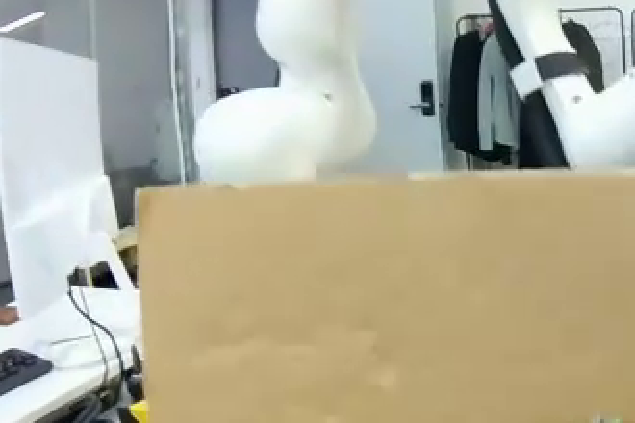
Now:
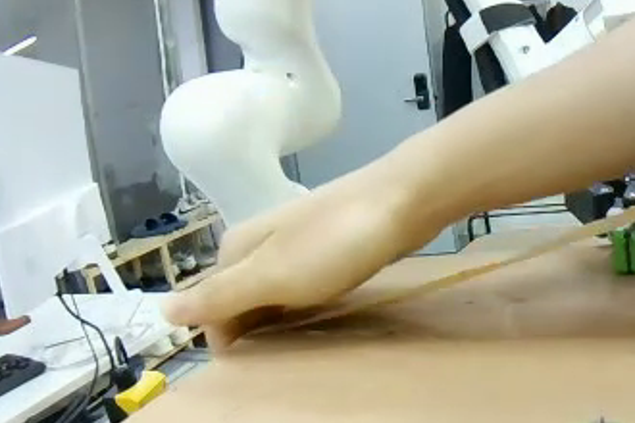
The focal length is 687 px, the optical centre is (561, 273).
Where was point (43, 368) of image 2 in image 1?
[50, 367]
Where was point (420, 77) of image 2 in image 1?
[427, 84]
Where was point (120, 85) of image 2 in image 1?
[127, 70]
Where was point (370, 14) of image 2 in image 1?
[382, 17]
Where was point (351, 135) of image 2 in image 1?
hidden
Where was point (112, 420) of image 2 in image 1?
out of view
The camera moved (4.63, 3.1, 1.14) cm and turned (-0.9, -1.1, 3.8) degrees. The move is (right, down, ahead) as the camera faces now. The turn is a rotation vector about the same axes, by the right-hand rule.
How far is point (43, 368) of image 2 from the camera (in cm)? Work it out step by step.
Same point in image 1: (50, 367)
Lens distortion: too large to triangulate
Estimated depth ≈ 77.8 cm
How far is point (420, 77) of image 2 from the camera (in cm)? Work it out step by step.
Same point in image 1: (427, 84)
Lens distortion: too large to triangulate
Estimated depth ≈ 375.4 cm
